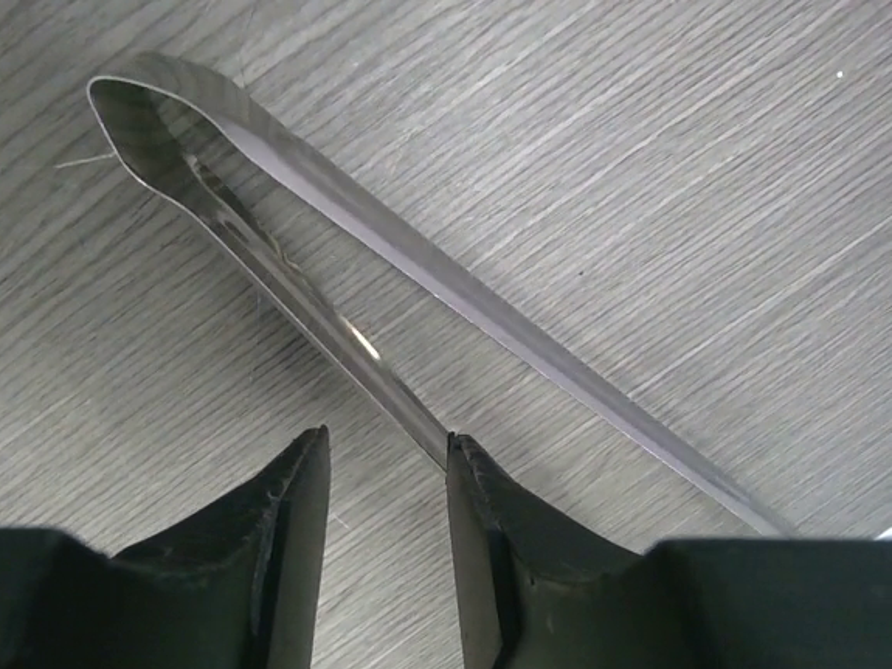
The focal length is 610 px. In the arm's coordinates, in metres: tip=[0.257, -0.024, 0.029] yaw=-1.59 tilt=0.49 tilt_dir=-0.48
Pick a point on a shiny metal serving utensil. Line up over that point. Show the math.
Shiny metal serving utensil: at (124, 97)
Going straight down, the gripper lands at: (371, 408)
Gap right in the picture ~ -0.050 m
Gap up in the picture ~ 0.077 m
Picture right, in the arm's axes = (cos(yaw), sin(yaw)) = (cos(-1.59), sin(-1.59)) = (-0.019, -1.000)
Picture up, in the arm's axes = (-sin(yaw), cos(yaw)) = (1.000, -0.019)
Move = gap right * picture right + gap up * picture up = -0.050 * (-0.019, -1.000) + 0.077 * (1.000, -0.019) = (0.078, 0.049) m
New position = tip + move = (0.257, -0.024) + (0.078, 0.049) = (0.335, 0.025) m
Length of the move = sqrt(0.078**2 + 0.049**2) = 0.092 m
Already lined up (within 0.02 m)? 0.092 >= 0.02, so no
